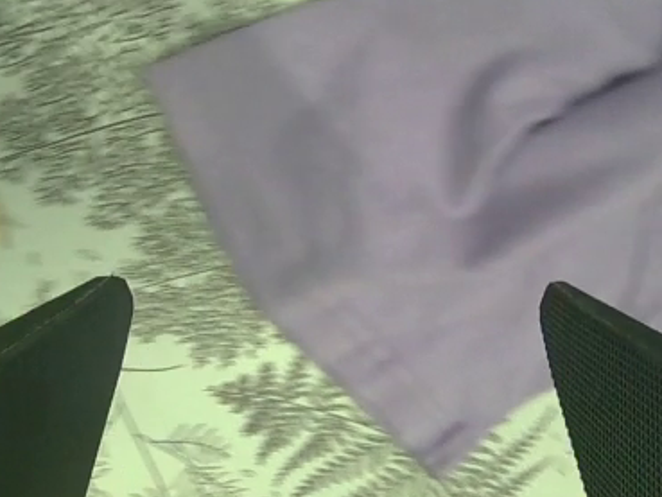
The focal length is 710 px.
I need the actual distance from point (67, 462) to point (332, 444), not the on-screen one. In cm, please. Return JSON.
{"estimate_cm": 15.0}
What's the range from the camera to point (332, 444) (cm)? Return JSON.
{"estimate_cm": 26.0}
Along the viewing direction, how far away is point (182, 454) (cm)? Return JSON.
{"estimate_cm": 24.0}
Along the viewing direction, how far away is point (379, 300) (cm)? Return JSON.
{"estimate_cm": 23.8}
